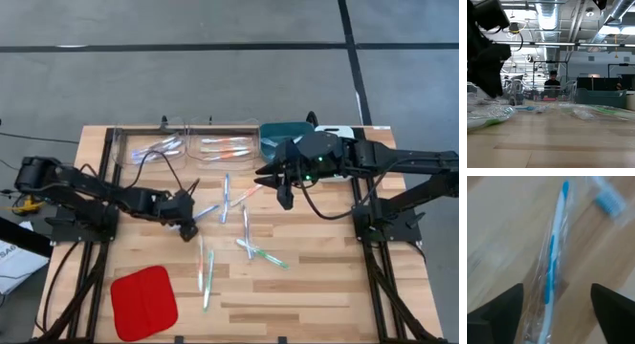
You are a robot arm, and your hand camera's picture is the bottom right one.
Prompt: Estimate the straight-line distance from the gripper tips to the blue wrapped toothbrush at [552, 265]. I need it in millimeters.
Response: 41 mm in a straight line.

